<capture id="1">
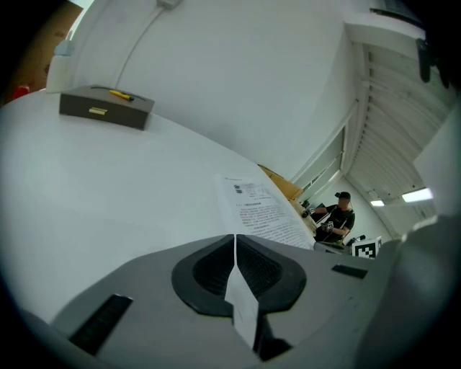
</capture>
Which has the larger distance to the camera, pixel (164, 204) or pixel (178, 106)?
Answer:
pixel (178, 106)
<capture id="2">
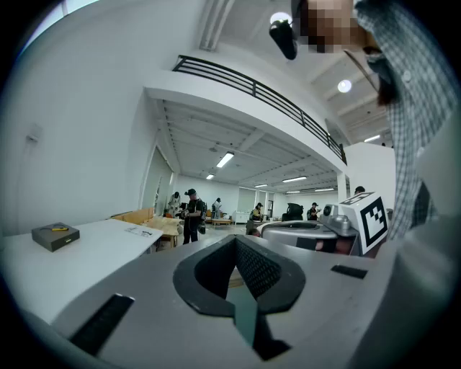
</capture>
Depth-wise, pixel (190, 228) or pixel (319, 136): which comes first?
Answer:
pixel (190, 228)
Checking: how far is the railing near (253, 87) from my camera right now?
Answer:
181.7 cm
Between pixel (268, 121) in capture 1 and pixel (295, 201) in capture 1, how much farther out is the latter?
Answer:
145.3 cm
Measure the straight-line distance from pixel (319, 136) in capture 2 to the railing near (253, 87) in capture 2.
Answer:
257.5 cm
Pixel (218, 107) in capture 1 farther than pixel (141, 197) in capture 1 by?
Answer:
39.3 cm
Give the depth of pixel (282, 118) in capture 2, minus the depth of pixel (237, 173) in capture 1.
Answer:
134.5 cm
